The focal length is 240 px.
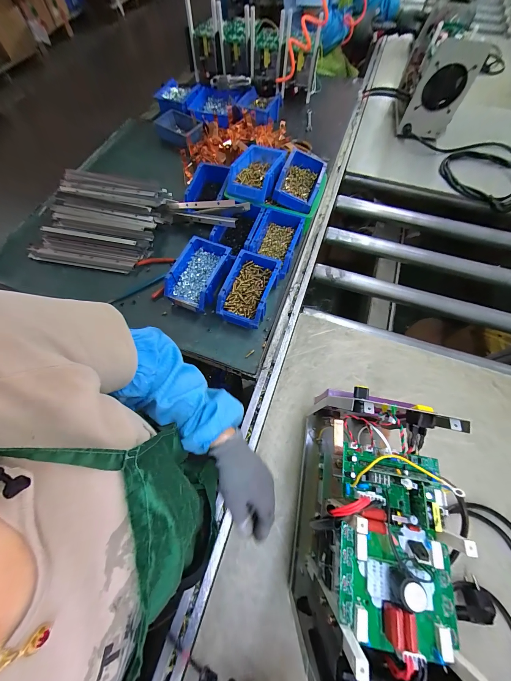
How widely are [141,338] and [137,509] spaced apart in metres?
0.198

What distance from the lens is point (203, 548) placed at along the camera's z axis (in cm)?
38.7

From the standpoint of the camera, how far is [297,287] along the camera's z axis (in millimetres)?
640

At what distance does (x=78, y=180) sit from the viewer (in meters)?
0.668

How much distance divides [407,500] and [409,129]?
111.6cm

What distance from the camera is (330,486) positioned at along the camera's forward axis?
0.377 m

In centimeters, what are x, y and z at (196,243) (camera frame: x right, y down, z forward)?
(-14.3, -23.5, 58.5)

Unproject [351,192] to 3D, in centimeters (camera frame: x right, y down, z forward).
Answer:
(35.6, -55.2, 89.7)

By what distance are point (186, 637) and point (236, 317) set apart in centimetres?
53.5

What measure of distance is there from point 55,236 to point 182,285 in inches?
15.39

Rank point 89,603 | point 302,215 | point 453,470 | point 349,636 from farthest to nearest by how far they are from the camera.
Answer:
point 302,215 > point 453,470 > point 349,636 > point 89,603

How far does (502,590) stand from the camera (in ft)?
1.304

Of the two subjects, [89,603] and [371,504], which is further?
[371,504]

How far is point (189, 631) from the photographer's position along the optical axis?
0.384m

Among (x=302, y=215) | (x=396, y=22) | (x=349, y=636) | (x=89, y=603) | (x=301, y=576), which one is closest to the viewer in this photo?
(x=89, y=603)

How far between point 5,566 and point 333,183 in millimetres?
982

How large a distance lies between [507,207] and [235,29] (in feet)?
3.365

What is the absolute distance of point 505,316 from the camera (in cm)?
62.1

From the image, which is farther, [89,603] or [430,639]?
[430,639]

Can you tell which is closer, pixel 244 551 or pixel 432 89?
pixel 244 551

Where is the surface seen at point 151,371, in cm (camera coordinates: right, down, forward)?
(-13.6, 4.0, 31.9)

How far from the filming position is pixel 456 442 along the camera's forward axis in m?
0.475

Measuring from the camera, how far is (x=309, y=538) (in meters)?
0.414
